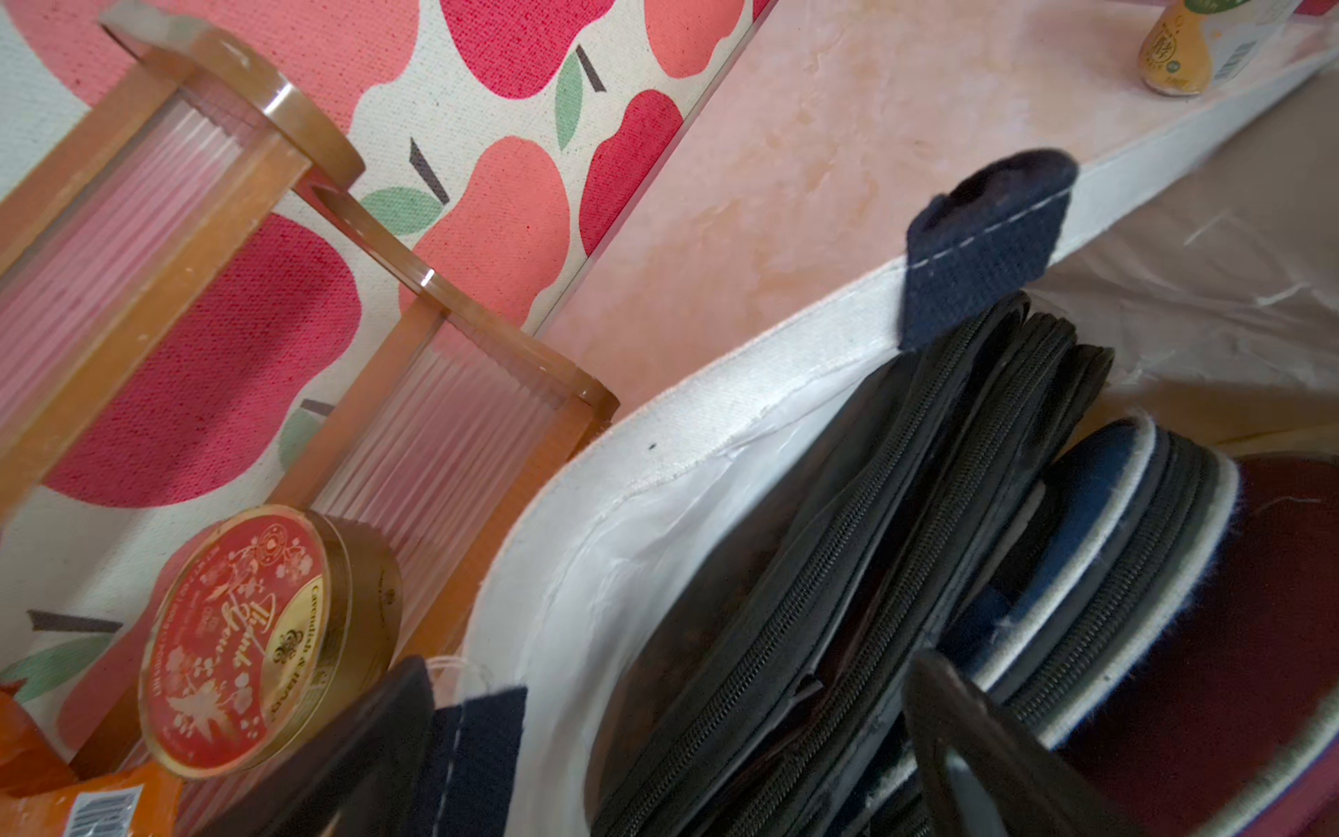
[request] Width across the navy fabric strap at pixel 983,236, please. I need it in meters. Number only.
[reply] 0.023
